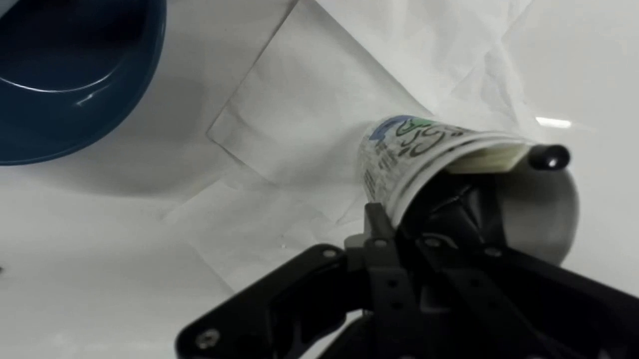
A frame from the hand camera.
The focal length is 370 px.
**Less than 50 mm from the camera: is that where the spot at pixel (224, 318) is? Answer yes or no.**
no

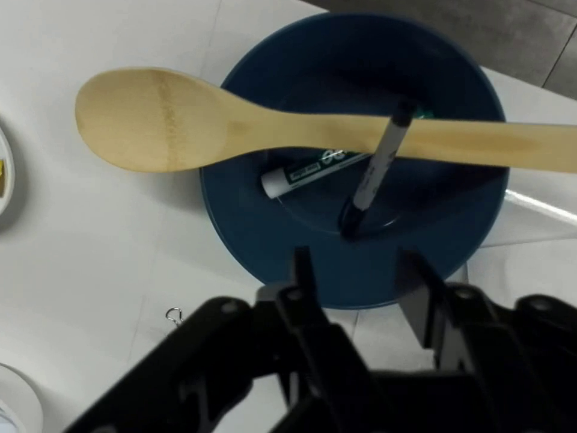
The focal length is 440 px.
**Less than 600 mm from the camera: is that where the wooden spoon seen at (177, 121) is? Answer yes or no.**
yes

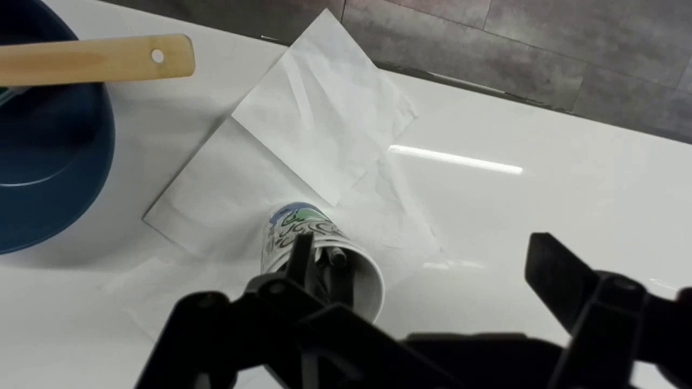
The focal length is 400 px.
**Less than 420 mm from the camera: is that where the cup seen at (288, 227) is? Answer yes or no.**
yes

